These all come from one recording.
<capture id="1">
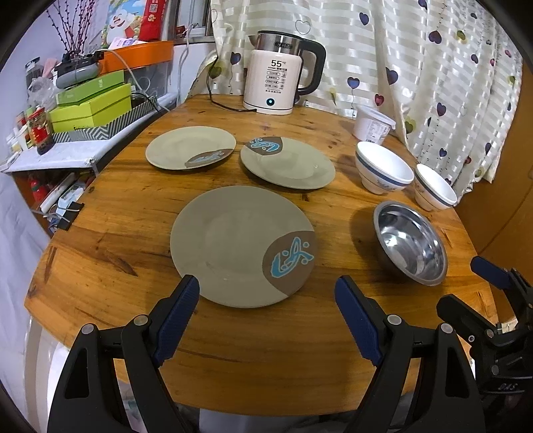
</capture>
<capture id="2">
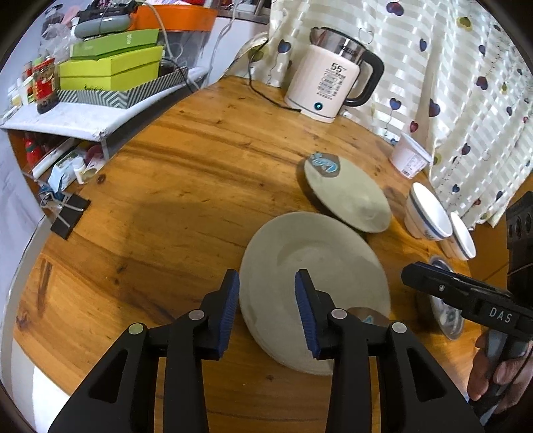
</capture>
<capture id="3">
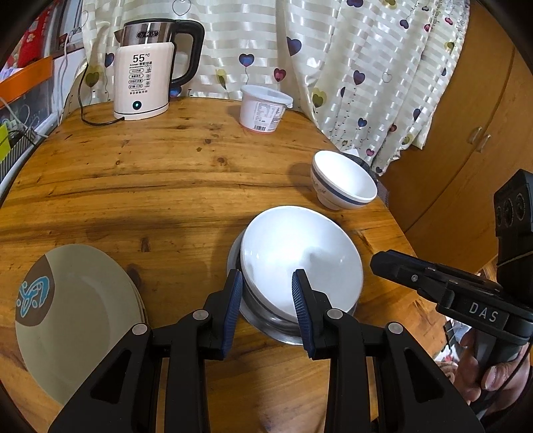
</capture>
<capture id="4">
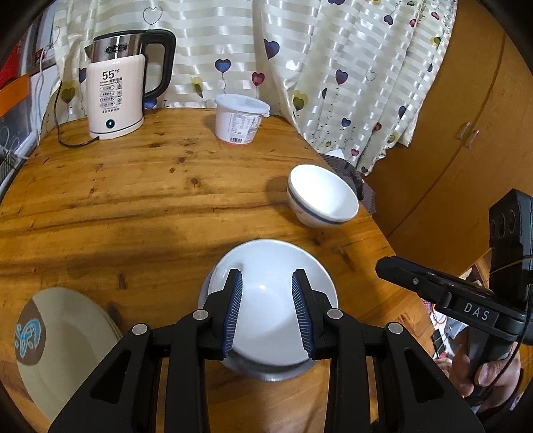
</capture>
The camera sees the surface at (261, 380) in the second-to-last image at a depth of 14 cm.
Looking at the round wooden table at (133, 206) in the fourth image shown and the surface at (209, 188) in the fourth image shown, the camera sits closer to the round wooden table at (133, 206) in the fourth image shown.
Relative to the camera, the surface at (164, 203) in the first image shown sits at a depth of 24 cm.
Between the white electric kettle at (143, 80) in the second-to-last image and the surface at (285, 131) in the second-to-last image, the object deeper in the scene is the surface at (285, 131) in the second-to-last image.
